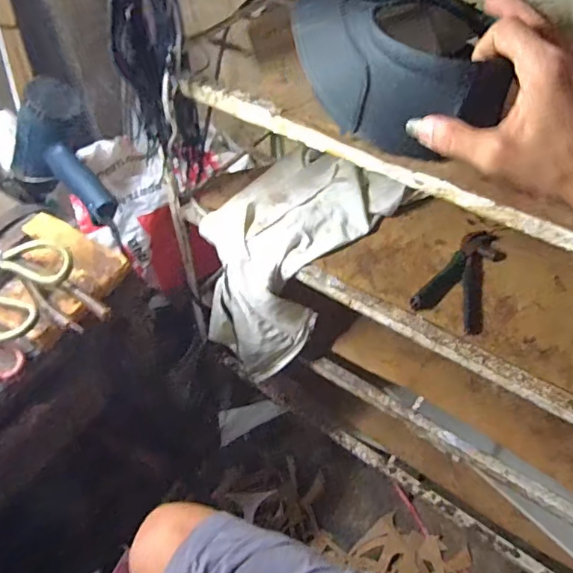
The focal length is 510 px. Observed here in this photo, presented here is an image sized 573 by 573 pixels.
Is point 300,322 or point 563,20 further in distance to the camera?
point 300,322

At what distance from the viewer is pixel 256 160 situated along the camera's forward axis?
3.078ft

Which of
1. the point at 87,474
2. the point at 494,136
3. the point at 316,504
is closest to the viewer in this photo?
the point at 494,136

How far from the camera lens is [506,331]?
61.4 centimetres

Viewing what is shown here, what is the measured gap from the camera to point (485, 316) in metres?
0.63

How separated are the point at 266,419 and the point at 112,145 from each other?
0.63 meters

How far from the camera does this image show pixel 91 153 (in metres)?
0.84

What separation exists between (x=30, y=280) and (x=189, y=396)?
55.3 centimetres

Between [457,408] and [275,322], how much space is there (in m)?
0.32

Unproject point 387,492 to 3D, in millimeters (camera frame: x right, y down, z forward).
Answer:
(204, 417, 1025)

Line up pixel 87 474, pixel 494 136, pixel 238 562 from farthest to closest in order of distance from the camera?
1. pixel 87 474
2. pixel 238 562
3. pixel 494 136

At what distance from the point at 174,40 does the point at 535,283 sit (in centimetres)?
52.6

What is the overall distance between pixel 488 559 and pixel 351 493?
272 millimetres

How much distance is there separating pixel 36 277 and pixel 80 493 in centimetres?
53.7

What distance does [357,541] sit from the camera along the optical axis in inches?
38.46

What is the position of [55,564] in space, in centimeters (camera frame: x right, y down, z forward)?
(-40.3, 48.5, 88.5)

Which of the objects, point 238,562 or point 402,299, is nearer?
point 238,562

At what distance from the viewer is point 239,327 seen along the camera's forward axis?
30.15 inches

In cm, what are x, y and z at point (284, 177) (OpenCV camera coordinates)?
(-0.3, -16.9, 78.9)

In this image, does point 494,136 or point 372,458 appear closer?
point 494,136

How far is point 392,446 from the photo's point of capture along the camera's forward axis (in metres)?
0.95

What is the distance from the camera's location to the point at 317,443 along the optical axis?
108.3 cm

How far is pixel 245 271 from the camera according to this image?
71.5 centimetres
